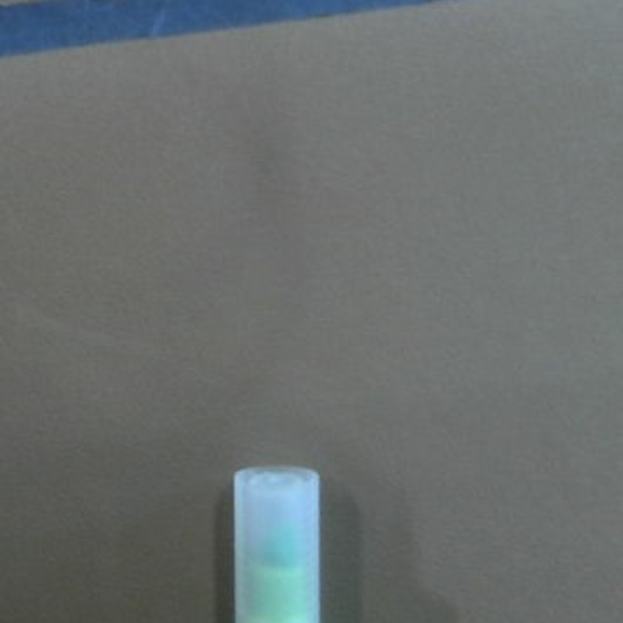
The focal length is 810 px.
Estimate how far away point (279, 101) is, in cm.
15.8
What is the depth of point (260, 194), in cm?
15.8
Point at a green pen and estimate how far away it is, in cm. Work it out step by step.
Position in the image: (275, 496)
Opposite edges: (236, 566), (318, 566)
Size in the image = 318 − 236 = 82 px
Physical size ≈ 1.6 cm
Distance from the camera = focal length × physical size / size in the image = 810 × 1.6 / 82 = 15.8 cm
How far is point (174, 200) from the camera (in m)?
0.158
